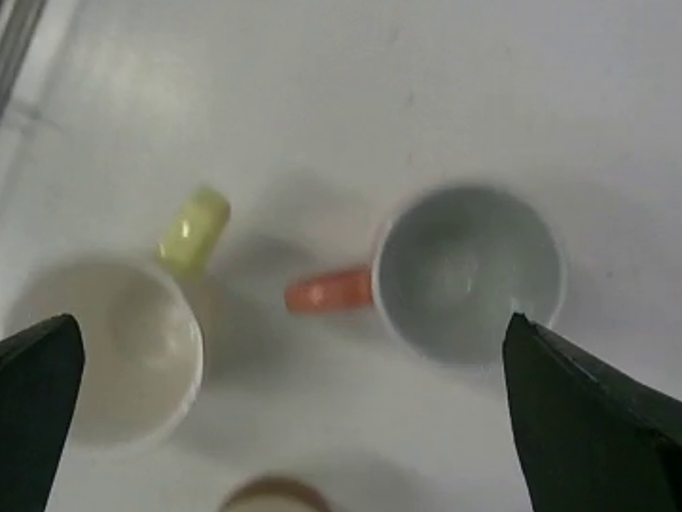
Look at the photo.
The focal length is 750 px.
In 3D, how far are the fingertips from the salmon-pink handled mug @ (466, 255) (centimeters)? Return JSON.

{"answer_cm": 25.5}

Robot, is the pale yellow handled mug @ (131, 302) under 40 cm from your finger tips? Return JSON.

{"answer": true}

